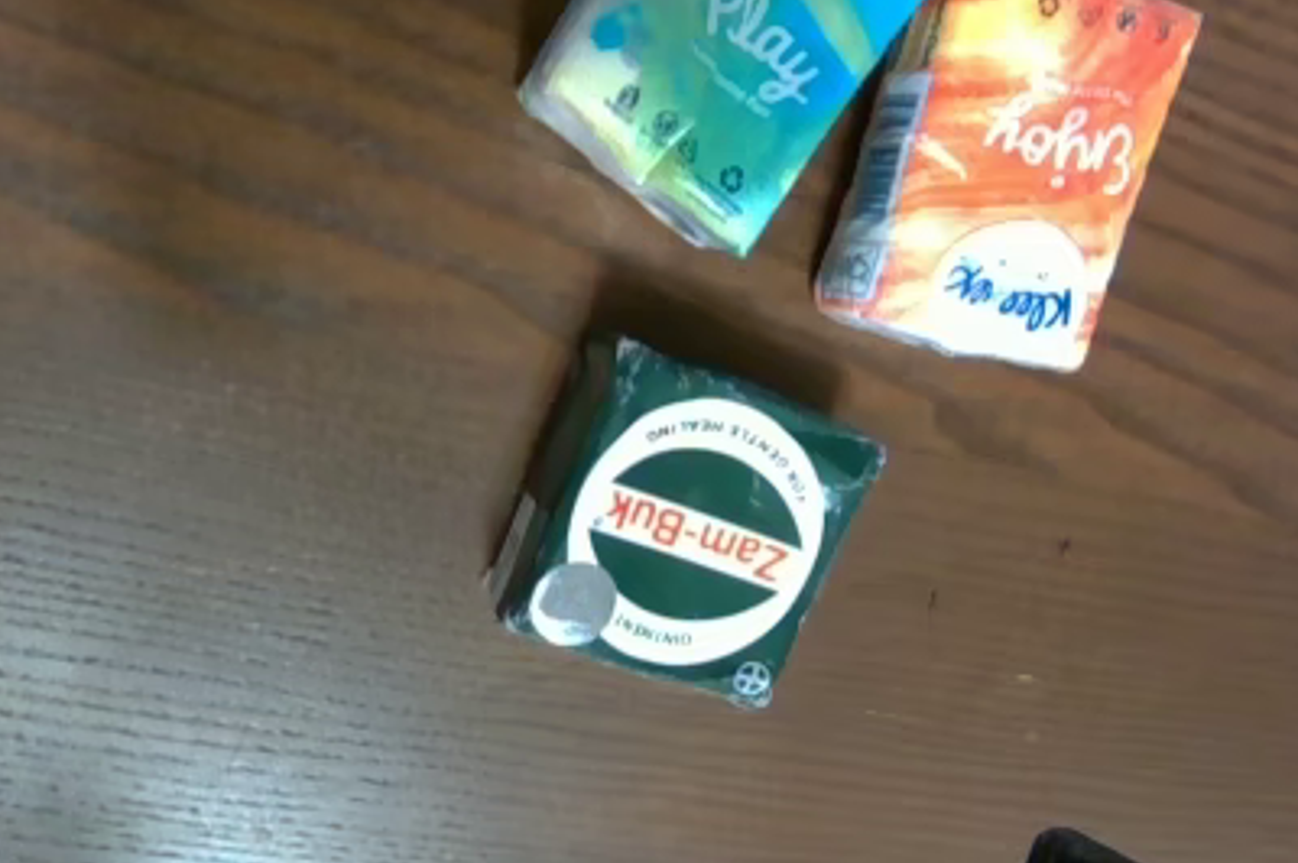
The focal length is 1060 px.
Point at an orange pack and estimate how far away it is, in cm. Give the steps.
Location: (1030, 82)
Endpoints: (878, 113), (1135, 203)
Span in the image = sqrt((1135 - 878)^2 + (203 - 113)^2) = 272 px
Physical span ≈ 5.5 cm
Distance from the camera = focal length * physical span / span in the image = 1060 * 5.5 / 272 = 21.4 cm
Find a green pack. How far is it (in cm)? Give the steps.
Location: (699, 485)
Endpoints: (532, 467), (819, 582)
Span in the image = sqrt((819 - 532)^2 + (582 - 467)^2) = 309 px
Physical span ≈ 6.4 cm
Distance from the camera = focal length * physical span / span in the image = 1060 * 6.4 / 309 = 22.0 cm
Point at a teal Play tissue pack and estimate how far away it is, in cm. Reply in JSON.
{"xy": [728, 30], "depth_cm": 18.1}
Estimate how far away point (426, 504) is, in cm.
22.3
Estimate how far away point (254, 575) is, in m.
0.218
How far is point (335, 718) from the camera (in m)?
0.230
